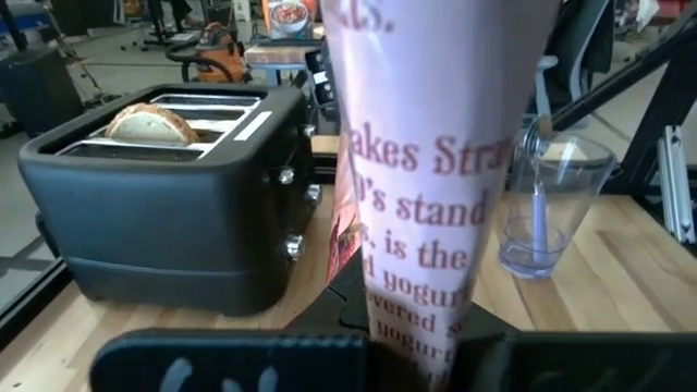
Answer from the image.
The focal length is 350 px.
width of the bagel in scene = 3.9 centimeters.
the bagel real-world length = 8.0 centimeters.
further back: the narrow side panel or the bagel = The bagel.
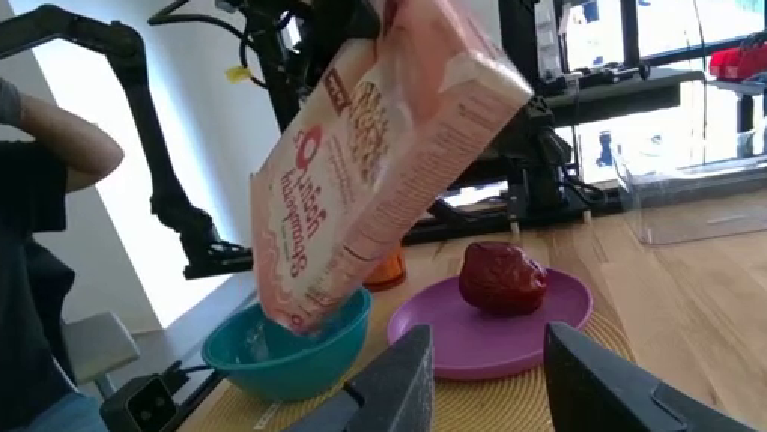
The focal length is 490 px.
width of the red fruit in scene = 8.3 centimeters.
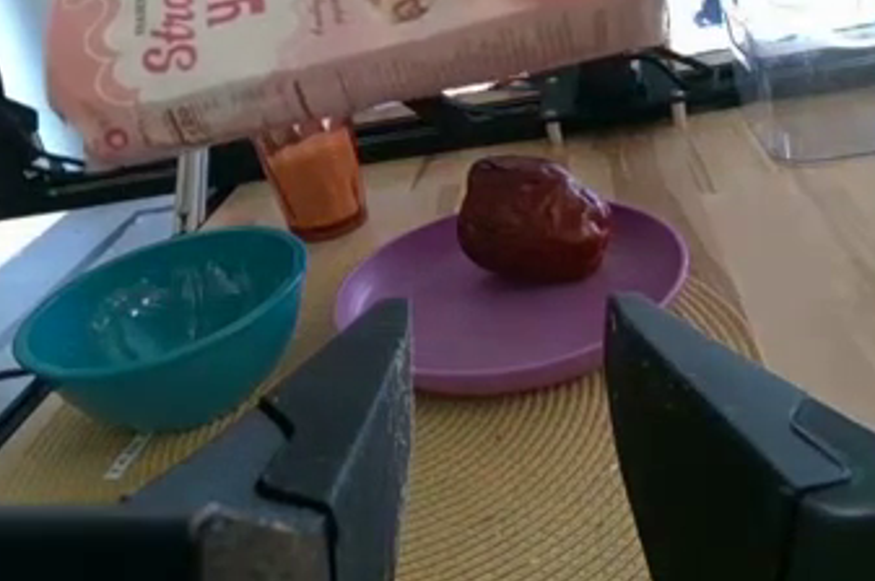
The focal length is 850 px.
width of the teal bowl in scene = 12.1 centimeters.
